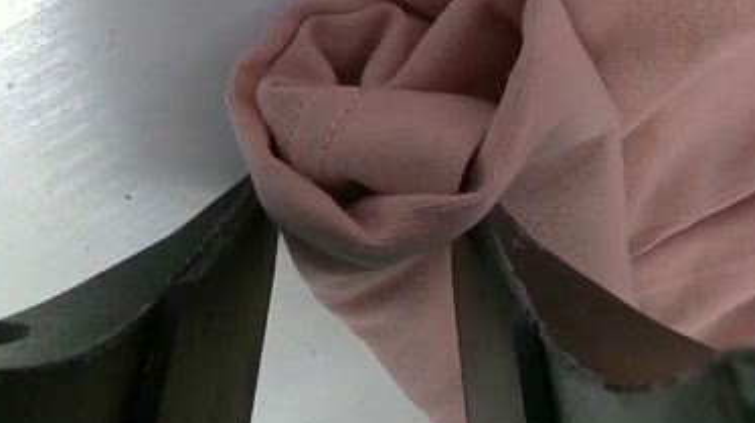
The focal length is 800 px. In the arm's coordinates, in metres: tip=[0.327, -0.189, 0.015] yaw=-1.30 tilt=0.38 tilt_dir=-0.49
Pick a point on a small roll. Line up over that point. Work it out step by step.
Small roll: pixel (387, 104)
Spot straight below the gripper: (362, 192)
Gap right in the image ≈ 0.002 m
Gap up in the image ≈ 0.026 m
Image right, in the arm's axes = (cos(yaw), sin(yaw)) = (cos(-1.30), sin(-1.30)) = (0.267, -0.964)
Image up, in the arm's axes = (-sin(yaw), cos(yaw)) = (0.964, 0.267)
Move = gap right * image right + gap up * image up = 0.002 * (0.267, -0.964) + 0.026 * (0.964, 0.267) = (0.026, 0.005) m
Target = tip + move = (0.327, -0.189) + (0.026, 0.005) = (0.353, -0.184) m
Distance to move = sqrt(0.026^2 + 0.005^2) = 0.026 m
Lined up before moving (within 0.02 m)? 0.026 >= 0.02, so no
